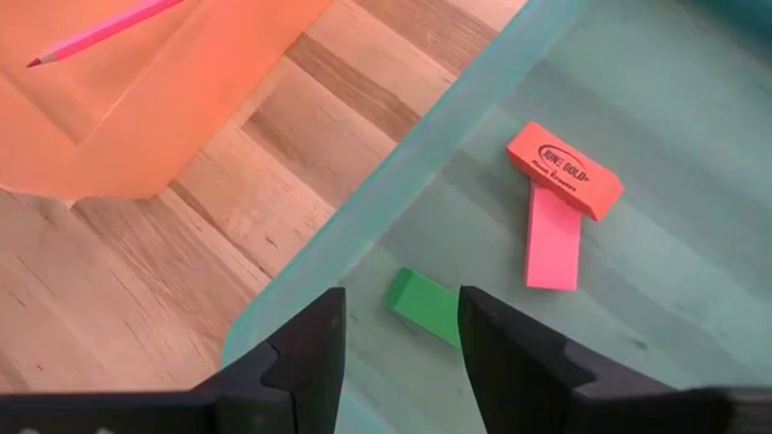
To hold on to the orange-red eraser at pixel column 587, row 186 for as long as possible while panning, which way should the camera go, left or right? right
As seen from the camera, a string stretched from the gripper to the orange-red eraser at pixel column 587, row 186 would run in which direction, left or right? right
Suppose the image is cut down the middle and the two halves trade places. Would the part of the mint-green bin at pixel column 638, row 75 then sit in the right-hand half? no
